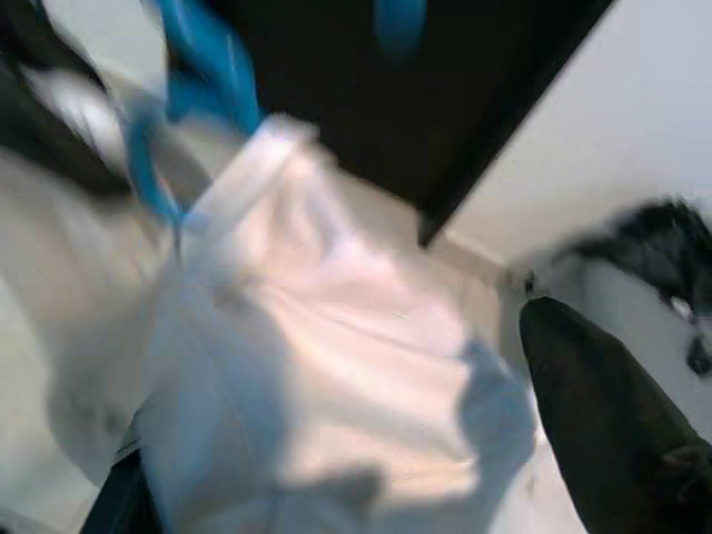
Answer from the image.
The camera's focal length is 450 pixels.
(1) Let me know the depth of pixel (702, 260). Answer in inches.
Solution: 34.2 in
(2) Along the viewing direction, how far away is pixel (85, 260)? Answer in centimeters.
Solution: 92.7 cm
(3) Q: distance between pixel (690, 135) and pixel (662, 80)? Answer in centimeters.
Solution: 12.4 cm
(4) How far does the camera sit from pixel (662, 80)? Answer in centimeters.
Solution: 82.2 cm
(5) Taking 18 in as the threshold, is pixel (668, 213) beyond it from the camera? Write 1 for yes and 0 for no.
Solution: 1
